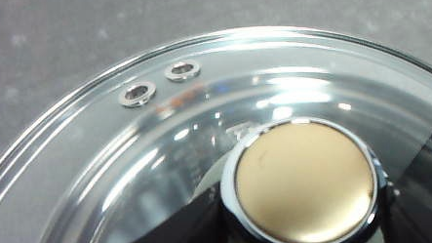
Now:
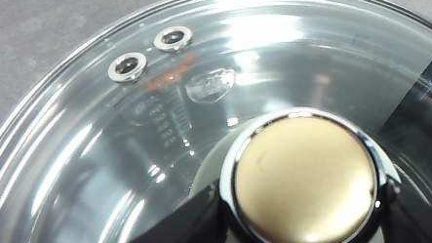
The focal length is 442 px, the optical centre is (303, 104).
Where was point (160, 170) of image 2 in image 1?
hidden
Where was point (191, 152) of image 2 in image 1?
hidden
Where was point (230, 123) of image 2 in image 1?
hidden
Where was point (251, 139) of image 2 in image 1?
moved
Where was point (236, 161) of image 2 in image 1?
moved
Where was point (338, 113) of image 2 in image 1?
hidden
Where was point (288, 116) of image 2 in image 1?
moved
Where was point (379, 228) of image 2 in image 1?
moved
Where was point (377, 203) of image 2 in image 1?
moved
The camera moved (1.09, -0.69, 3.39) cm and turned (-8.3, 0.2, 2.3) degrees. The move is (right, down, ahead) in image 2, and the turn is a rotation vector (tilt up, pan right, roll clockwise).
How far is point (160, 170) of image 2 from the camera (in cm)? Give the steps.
Same point in image 1: hidden, so can't triangulate
Depth by eye ≈ 18.8 cm
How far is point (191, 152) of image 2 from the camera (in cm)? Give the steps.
Same point in image 1: hidden, so can't triangulate
Depth by eye ≈ 19.2 cm
